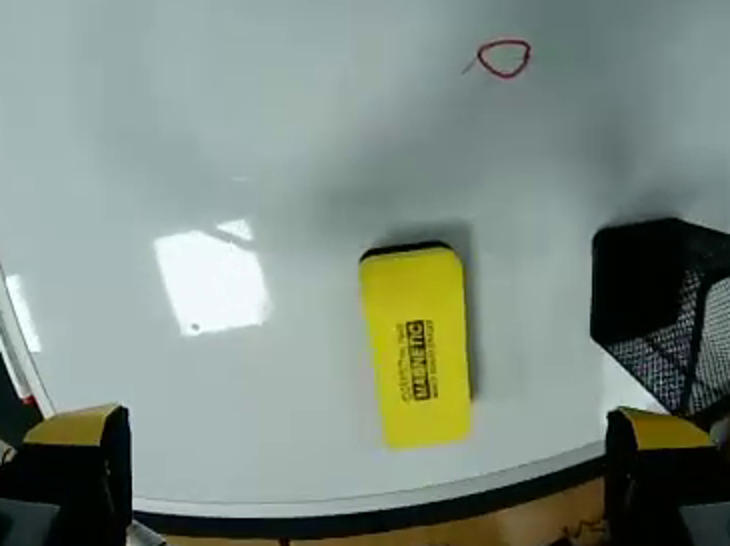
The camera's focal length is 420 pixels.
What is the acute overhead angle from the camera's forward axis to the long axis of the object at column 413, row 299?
7 degrees.
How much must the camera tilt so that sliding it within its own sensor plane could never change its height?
16 degrees.
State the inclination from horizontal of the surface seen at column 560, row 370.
0 degrees.
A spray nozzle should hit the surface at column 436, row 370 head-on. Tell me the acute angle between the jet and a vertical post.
0 degrees.
